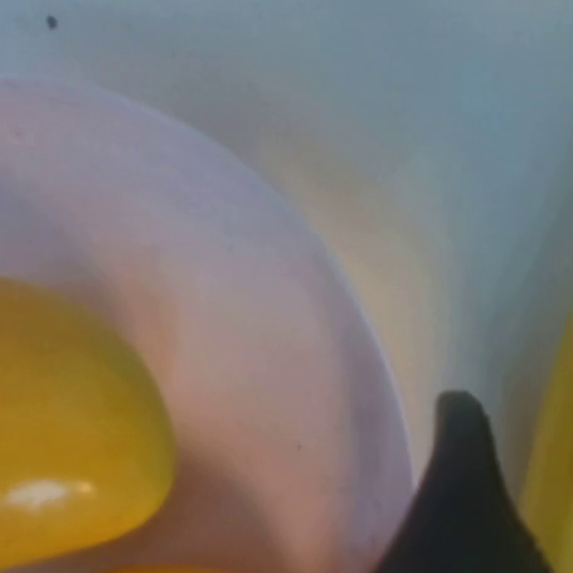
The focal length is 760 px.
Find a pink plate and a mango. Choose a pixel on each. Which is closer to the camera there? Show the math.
Pink plate: at (273, 407), depth ≈ 19.2 cm
Mango: at (47, 432), depth ≈ 15.3 cm
Compare the depths: 15.3 < 19.2
Answer: mango
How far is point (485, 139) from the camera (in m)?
0.183
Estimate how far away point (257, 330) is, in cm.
19.0
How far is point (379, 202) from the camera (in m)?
0.188
